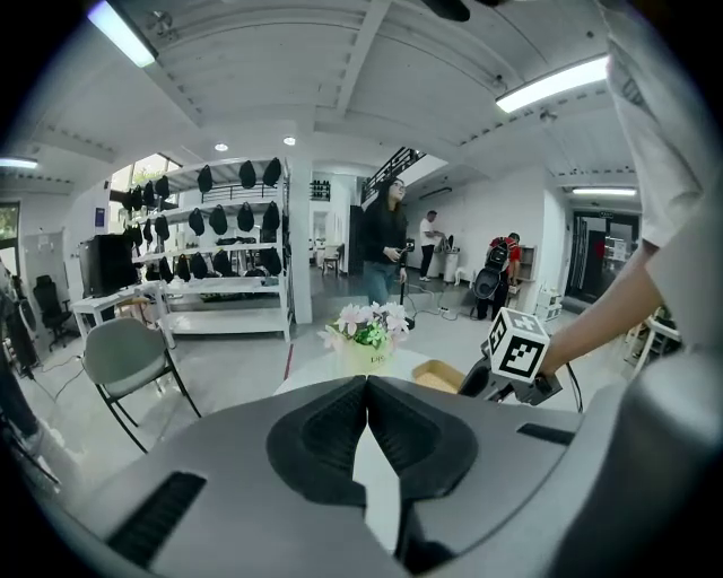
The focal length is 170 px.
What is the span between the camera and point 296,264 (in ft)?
6.613

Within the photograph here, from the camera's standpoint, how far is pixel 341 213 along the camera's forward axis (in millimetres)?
4305

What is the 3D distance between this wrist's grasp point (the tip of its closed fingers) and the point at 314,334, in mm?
1968

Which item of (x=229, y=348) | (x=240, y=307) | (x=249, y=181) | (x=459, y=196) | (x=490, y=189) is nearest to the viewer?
(x=249, y=181)

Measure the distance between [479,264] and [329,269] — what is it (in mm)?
3732

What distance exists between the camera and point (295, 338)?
5.943 feet

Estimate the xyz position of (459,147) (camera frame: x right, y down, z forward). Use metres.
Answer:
(1.624, -2.464, 2.194)

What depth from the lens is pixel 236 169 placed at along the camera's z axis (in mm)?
1338

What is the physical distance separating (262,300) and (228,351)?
2.788ft

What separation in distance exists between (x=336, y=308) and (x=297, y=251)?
977mm

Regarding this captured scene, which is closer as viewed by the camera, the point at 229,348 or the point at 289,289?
the point at 229,348

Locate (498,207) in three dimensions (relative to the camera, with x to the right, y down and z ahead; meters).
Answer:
(2.760, -1.717, 2.774)

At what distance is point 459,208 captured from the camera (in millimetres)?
3704

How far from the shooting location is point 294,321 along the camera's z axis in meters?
2.223

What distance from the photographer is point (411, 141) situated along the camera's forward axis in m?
2.017

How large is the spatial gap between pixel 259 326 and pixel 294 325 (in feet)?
1.637

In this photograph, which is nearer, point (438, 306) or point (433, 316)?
point (433, 316)

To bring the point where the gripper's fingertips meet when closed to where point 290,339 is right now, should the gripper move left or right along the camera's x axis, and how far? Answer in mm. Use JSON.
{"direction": "left", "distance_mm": 832}

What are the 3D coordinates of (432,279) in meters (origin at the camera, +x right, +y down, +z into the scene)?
(1.718, -0.278, 4.166)

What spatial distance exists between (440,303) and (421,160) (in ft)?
9.979

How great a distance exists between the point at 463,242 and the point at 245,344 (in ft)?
15.183

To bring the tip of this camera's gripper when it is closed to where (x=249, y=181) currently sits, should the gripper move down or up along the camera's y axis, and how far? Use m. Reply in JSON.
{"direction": "up", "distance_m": 1.056}

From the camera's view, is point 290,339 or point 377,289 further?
point 290,339

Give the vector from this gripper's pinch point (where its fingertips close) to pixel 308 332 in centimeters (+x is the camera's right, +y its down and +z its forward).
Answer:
(-67.6, 45.6, 185.5)

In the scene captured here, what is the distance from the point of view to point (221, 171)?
1254 mm

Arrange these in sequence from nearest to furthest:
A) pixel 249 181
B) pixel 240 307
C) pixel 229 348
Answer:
pixel 249 181, pixel 229 348, pixel 240 307

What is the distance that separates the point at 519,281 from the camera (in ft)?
7.763
